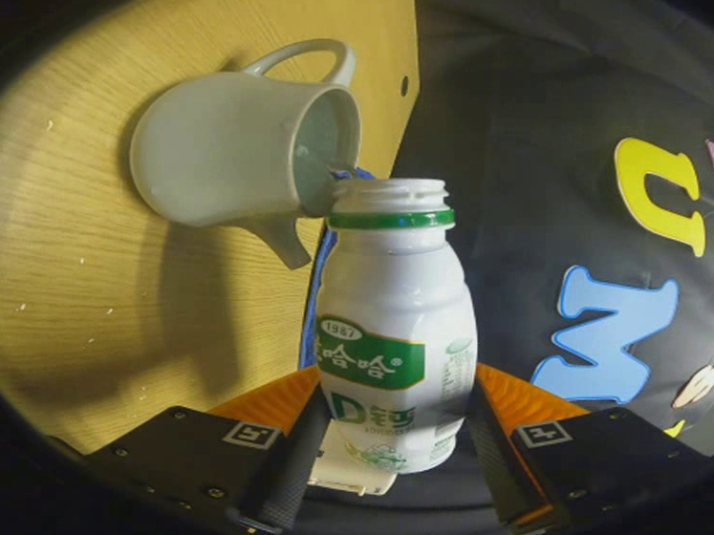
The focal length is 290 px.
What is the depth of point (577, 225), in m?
0.441
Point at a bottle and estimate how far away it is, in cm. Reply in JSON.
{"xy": [397, 342], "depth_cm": 8.5}
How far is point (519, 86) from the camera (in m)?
0.445
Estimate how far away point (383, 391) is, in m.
0.091
